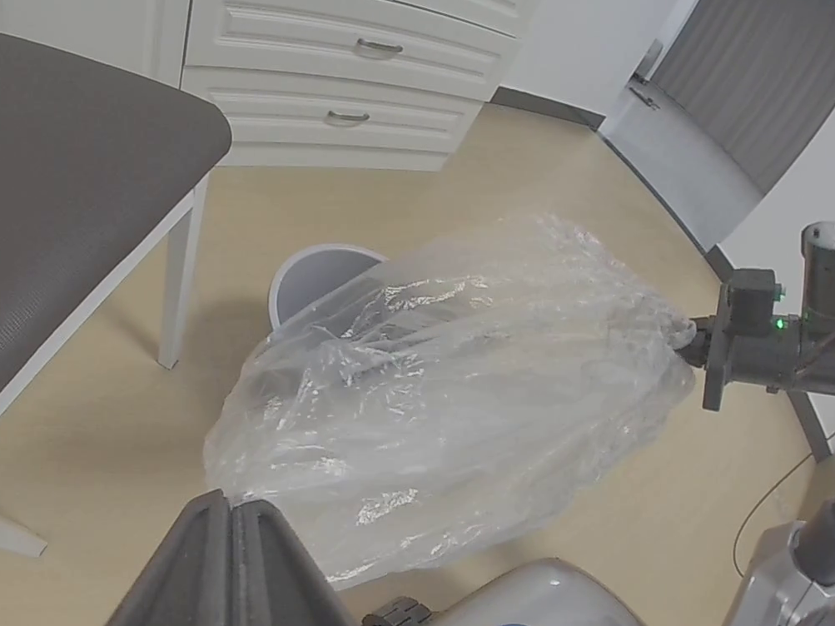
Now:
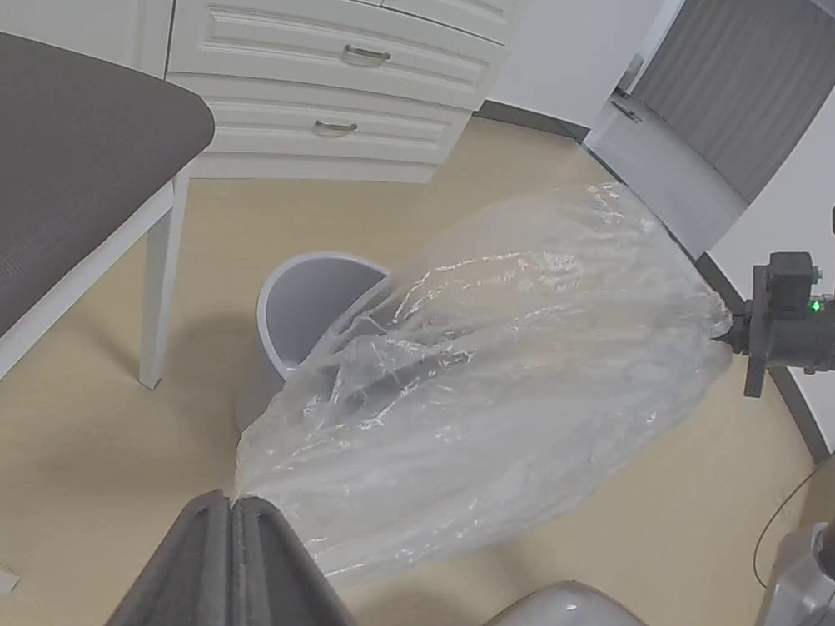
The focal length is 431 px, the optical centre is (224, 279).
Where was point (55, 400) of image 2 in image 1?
[80, 379]
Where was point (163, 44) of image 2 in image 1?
[180, 39]
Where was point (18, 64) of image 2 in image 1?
[50, 76]
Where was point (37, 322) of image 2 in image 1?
[77, 314]
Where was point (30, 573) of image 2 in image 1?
[57, 539]
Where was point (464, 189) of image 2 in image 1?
[475, 177]
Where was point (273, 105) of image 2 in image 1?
[287, 96]
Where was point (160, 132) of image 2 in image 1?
[183, 144]
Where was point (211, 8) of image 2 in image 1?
[227, 4]
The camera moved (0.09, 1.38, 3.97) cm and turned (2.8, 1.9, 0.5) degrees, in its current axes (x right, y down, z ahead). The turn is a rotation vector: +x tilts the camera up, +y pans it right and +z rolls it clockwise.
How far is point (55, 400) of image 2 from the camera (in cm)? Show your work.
In image 1: (80, 379)
Lens distortion: too large to triangulate
Depth ~ 57.4 cm
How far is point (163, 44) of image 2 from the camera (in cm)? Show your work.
In image 1: (180, 39)
Lens distortion: too large to triangulate
Depth ~ 69.9 cm
